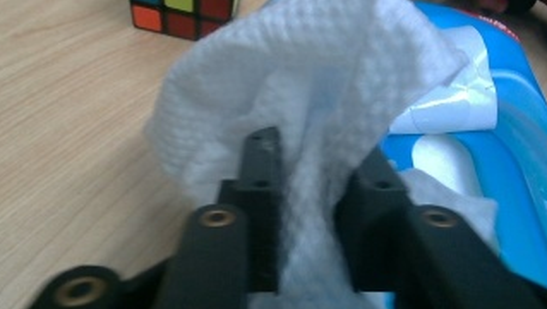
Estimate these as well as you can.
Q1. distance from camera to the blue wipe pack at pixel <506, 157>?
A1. The depth is 14.0 cm.

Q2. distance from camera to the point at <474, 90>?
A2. The depth is 13.5 cm.

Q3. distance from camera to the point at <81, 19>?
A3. The depth is 20.6 cm.

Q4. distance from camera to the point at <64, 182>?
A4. The depth is 16.3 cm.

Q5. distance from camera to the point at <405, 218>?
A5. The depth is 7.1 cm.

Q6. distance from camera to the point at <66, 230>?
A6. The depth is 15.4 cm.

